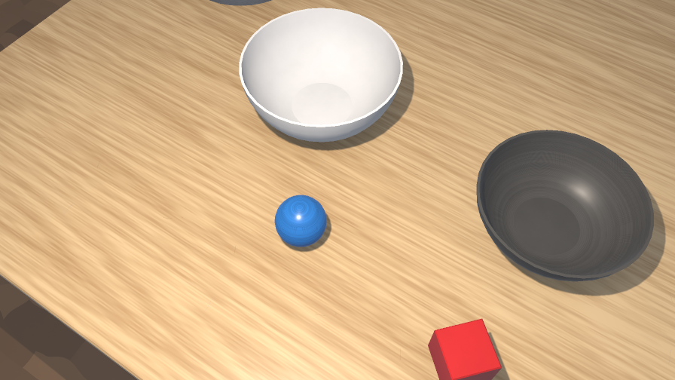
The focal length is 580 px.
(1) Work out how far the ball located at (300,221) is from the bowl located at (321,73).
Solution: 10.1 in.
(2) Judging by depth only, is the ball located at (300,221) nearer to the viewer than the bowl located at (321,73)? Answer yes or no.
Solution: Yes.
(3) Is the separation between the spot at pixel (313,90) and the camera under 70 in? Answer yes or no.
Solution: Yes.
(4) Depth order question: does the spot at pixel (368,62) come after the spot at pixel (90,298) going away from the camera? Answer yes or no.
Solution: Yes.
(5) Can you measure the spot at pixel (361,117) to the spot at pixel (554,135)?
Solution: 8.8 in.
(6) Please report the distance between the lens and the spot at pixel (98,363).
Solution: 48.8 in.
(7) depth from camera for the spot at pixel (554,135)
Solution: 26.0 in.
